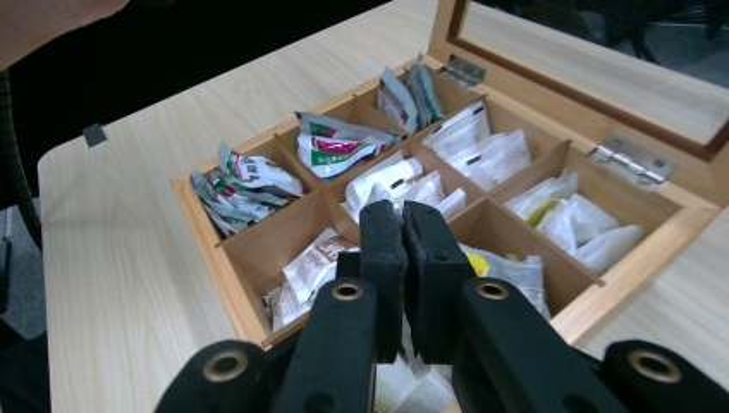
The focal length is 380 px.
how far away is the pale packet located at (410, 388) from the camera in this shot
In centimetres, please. Around 16.7 cm.
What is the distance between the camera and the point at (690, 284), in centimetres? The depth is 23.7 cm.
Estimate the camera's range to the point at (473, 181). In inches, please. 8.5 in from the camera.
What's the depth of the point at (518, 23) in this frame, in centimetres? Roughly 48.6 cm from the viewpoint.
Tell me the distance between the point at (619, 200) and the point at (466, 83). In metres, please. Looks like 0.133 m.
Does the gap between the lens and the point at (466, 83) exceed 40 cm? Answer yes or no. no
